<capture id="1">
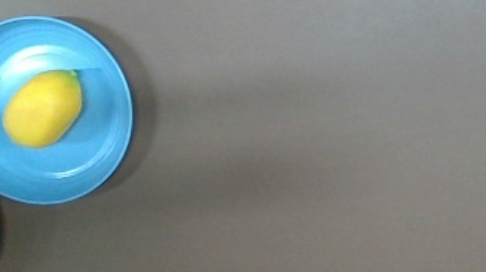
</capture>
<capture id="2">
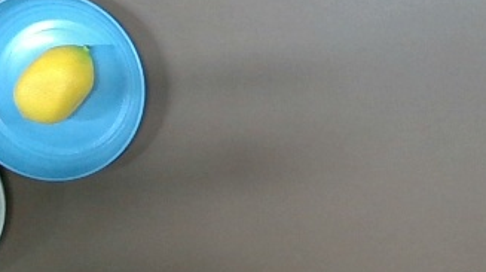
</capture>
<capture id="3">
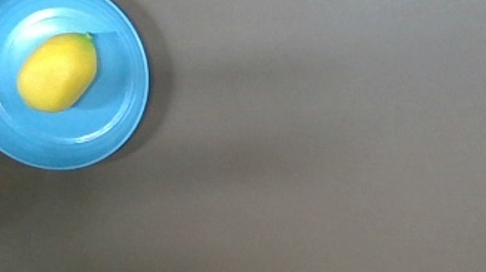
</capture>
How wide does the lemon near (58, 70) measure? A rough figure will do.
About 58 millimetres, judging by the image.
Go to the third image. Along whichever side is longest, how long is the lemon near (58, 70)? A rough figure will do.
84 millimetres end to end.
